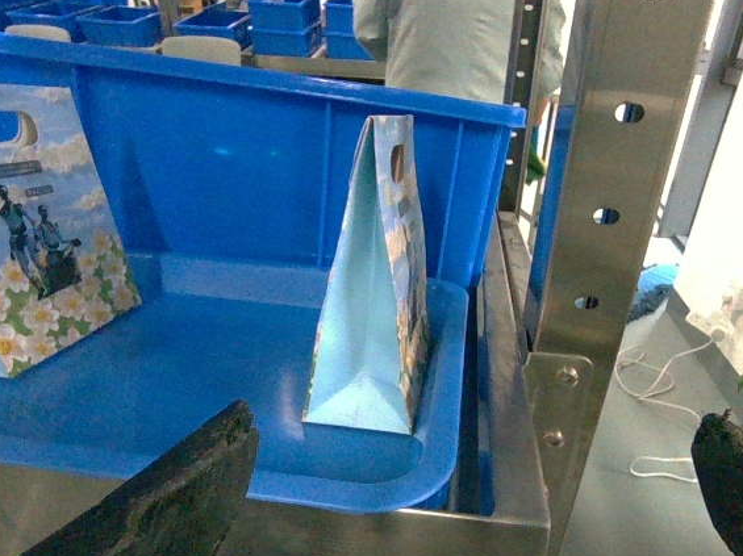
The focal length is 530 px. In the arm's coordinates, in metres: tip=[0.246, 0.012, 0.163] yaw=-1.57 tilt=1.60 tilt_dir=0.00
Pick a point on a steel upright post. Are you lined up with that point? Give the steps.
Steel upright post: pixel (614, 171)
Where the gripper would land if it went straight down: below the picture
Error right in the picture ≈ 0.078 m
Error up in the picture ≈ 0.178 m
Picture right, in the arm's axes = (cos(yaw), sin(yaw)) = (cos(-1.57), sin(-1.57)) = (0.001, -1.000)
Picture up, in the arm's axes = (-sin(yaw), cos(yaw)) = (1.000, 0.001)
Move = error right · picture right + error up · picture up = 0.078 · (0.001, -1.000) + 0.178 · (1.000, 0.001) = (0.178, -0.078) m
Target = tip + move = (0.246, 0.012) + (0.178, -0.078) = (0.424, -0.066) m
Length of the move = √(0.178² + (-0.078)²) = 0.194 m
Lined up (within 0.02 m)? 0.194 ≥ 0.02, so no
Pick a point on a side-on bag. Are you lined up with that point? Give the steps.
Side-on bag: pixel (372, 291)
Where the gripper would land if it went straight down: below the picture
Error right in the picture ≈ -0.036 m
Error up in the picture ≈ 0.155 m
Picture right, in the arm's axes = (cos(yaw), sin(yaw)) = (cos(-1.57), sin(-1.57)) = (0.001, -1.000)
Picture up, in the arm's axes = (-sin(yaw), cos(yaw)) = (1.000, 0.001)
Move = error right · picture right + error up · picture up = -0.036 · (0.001, -1.000) + 0.155 · (1.000, 0.001) = (0.155, 0.036) m
Target = tip + move = (0.246, 0.012) + (0.155, 0.036) = (0.401, 0.048) m
Length of the move = √(0.155² + 0.036²) = 0.159 m
Lined up (within 0.02 m)? 0.159 ≥ 0.02, so no
